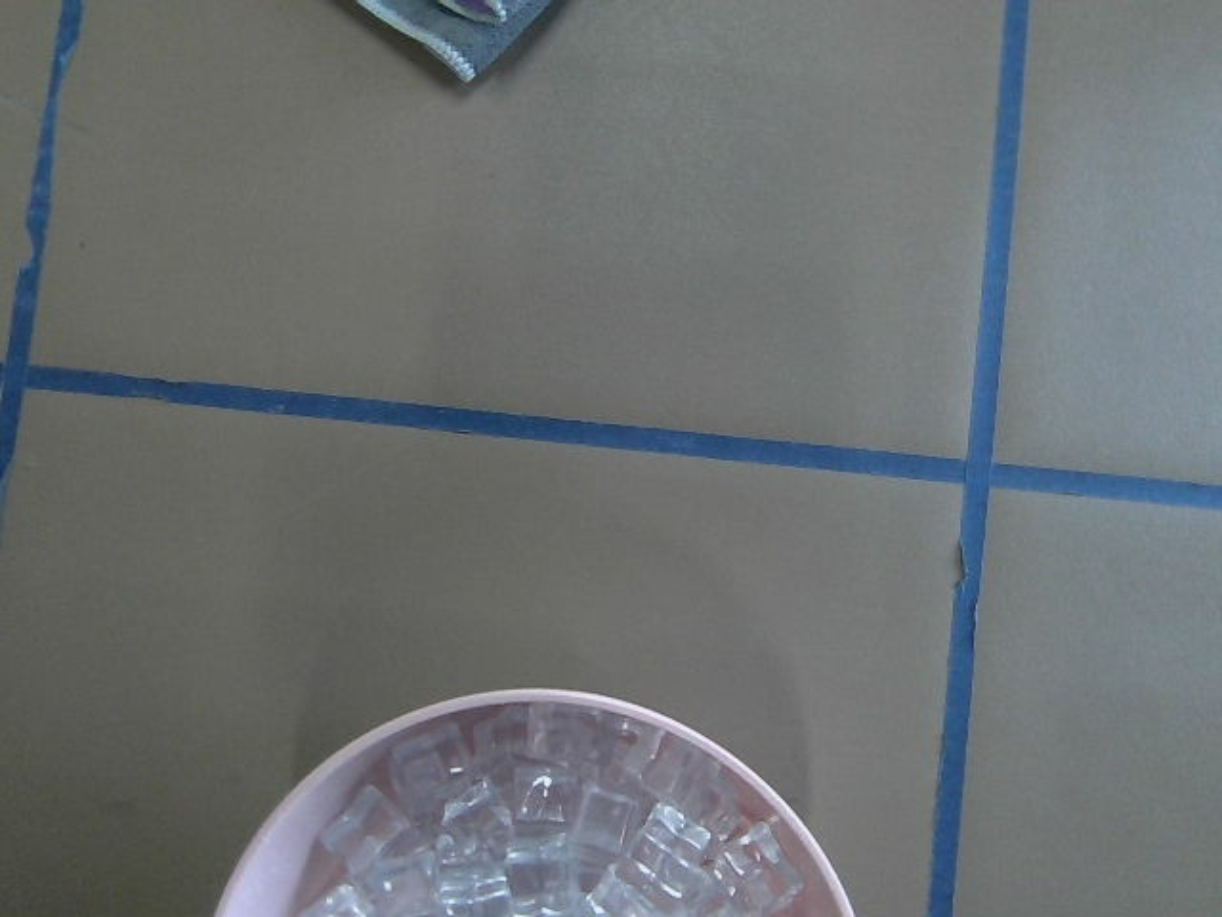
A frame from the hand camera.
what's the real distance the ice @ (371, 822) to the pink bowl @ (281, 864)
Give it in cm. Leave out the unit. 3.2
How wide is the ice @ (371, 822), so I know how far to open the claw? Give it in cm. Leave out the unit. 2.4
